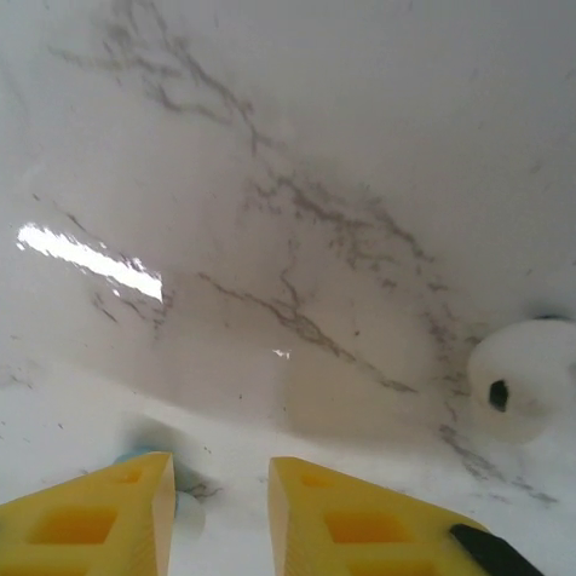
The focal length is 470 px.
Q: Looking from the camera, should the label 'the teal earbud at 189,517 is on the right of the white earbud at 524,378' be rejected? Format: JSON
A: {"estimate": "yes"}
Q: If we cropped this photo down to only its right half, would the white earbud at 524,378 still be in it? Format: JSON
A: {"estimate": "yes"}
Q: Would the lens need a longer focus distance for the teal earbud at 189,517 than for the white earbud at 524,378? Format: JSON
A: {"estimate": "yes"}
